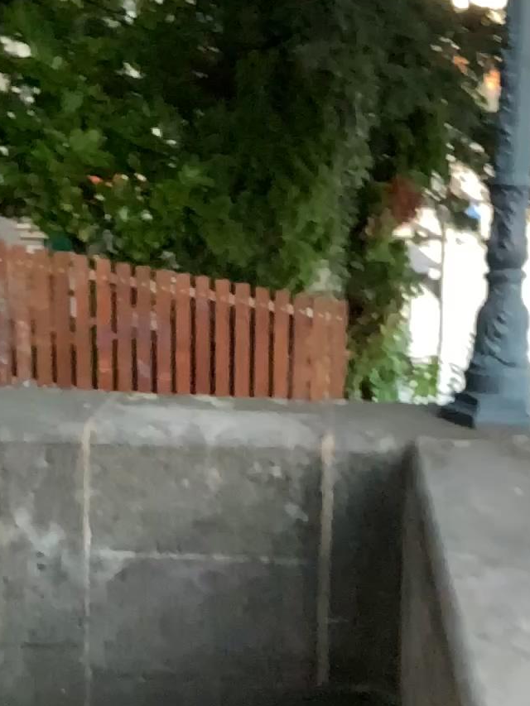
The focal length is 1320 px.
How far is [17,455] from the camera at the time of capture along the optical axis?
304 cm

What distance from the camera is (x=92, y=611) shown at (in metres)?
3.07

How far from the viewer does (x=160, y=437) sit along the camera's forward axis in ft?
9.91

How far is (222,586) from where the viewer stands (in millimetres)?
3038

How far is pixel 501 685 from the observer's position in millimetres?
1662

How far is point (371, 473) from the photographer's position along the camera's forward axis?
293cm

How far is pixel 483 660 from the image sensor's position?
176 cm
